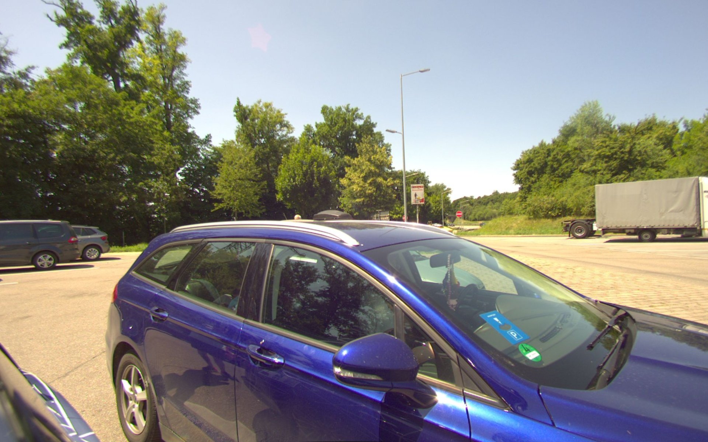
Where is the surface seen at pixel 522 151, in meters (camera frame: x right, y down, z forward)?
(24.48, -9.29, 51.69)

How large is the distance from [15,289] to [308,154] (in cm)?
2970

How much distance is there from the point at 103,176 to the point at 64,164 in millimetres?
3971

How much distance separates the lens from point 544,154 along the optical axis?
45.9m

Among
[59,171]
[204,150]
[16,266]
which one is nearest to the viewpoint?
[16,266]

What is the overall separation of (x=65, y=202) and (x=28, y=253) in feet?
43.5

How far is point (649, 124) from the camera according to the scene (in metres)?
40.0

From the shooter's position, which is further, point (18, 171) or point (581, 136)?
point (581, 136)

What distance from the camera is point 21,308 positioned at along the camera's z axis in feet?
22.4

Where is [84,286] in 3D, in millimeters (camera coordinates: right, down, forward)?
(-6665, 1625, 9297)

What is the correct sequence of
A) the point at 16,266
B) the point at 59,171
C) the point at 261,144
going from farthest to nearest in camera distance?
the point at 261,144 > the point at 59,171 > the point at 16,266

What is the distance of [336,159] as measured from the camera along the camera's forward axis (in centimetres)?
6891

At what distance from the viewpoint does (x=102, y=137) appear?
25460 mm

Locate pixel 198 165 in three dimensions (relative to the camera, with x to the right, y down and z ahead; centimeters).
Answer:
(-1568, -554, 3854)

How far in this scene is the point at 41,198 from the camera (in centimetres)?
2563

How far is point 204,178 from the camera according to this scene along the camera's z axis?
138 feet

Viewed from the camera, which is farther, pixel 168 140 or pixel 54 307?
pixel 168 140

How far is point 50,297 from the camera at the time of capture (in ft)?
25.6

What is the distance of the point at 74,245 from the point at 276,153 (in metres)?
39.7

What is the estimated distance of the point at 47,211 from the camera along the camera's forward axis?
947 inches

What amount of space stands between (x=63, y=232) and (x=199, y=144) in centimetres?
3256

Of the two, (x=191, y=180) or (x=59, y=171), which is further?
(x=191, y=180)

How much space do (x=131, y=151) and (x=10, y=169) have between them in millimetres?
8443
